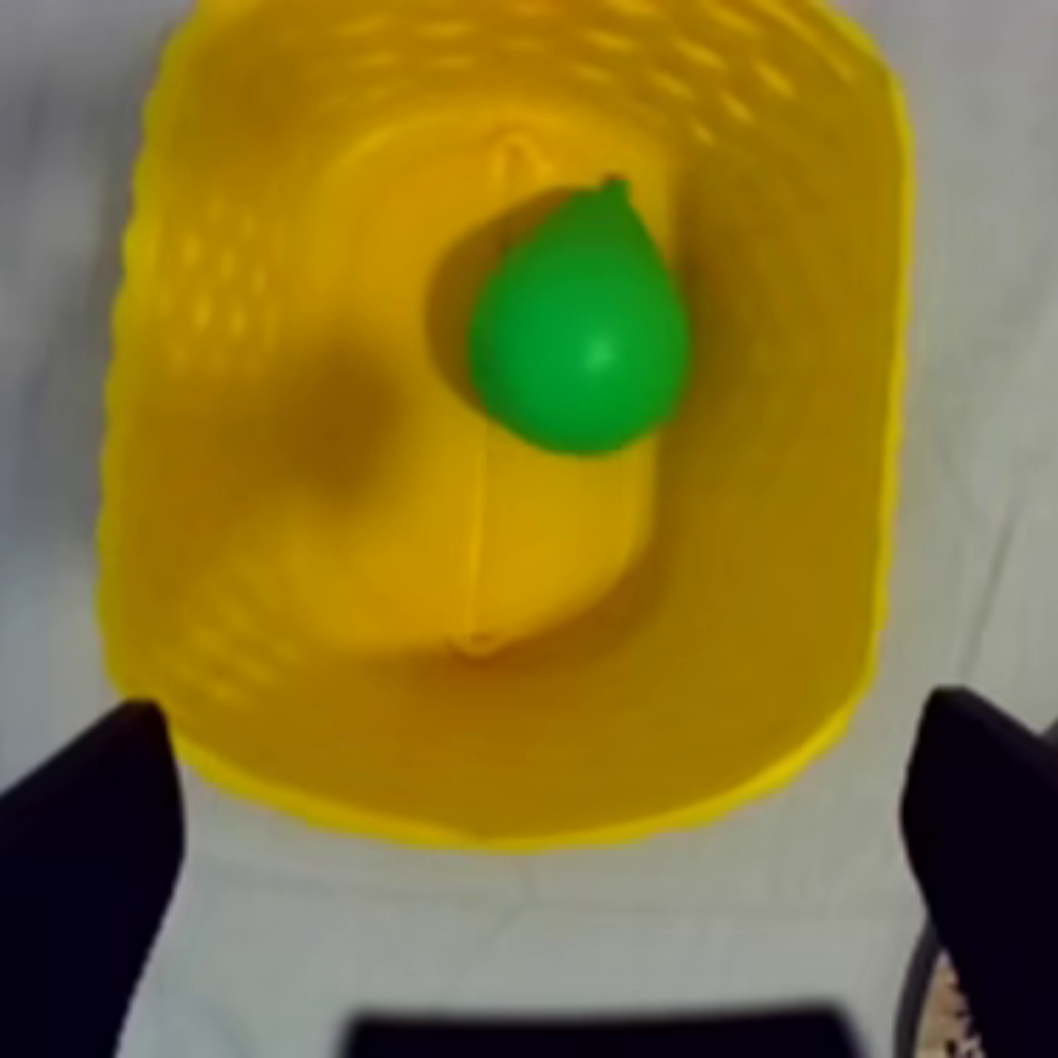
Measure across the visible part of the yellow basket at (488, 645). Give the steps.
Actual span ~ 19.1 cm
Opposite edges: (108, 398), (895, 437)
Apparent span = sqrt((895 - 108)**2 + (437 - 398)**2) = 788 px
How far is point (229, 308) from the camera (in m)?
0.298
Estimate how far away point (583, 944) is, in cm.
37.9
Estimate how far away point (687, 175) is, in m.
0.346
